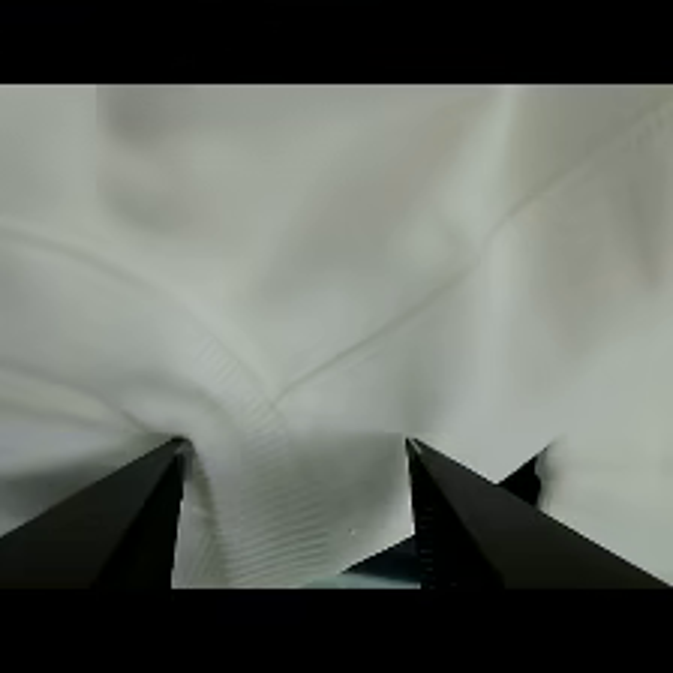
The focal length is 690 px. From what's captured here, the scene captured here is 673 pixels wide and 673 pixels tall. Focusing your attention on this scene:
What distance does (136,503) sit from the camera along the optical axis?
0.473ft

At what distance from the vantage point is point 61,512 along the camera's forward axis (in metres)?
0.136

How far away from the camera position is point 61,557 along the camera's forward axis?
0.125 m

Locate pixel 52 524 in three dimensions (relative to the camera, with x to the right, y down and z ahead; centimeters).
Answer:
(-4.5, 2.9, 13.1)

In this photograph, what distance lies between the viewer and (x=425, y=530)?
0.182 m

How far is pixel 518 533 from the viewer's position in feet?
0.501

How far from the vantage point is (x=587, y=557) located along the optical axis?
144 mm

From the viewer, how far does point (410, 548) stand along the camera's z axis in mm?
232

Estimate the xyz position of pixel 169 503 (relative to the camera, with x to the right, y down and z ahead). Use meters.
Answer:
(-0.030, 0.032, 0.168)

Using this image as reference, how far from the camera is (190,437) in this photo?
0.193m

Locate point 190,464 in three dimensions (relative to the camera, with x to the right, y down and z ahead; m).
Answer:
(-0.028, 0.026, 0.191)

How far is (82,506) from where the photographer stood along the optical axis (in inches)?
5.48
